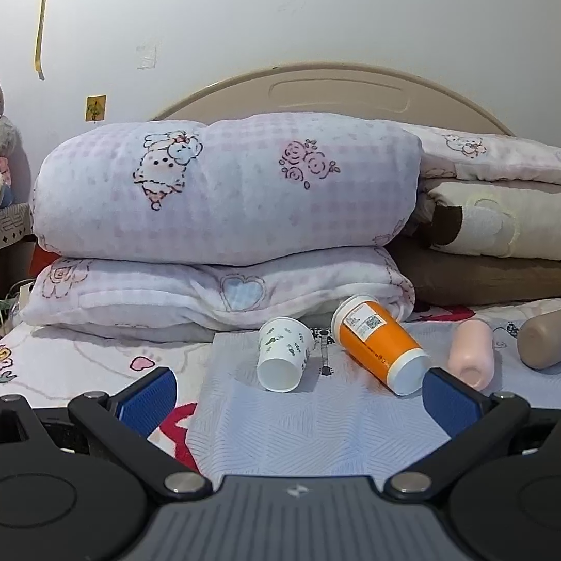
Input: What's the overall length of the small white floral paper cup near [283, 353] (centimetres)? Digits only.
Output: 9.7
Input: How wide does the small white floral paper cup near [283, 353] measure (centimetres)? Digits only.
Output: 6.2
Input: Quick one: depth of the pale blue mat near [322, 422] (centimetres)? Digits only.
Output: 39.4
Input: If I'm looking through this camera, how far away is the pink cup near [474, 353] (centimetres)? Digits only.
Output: 42.1
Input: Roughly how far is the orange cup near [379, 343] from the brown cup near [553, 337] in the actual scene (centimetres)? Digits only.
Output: 24.9
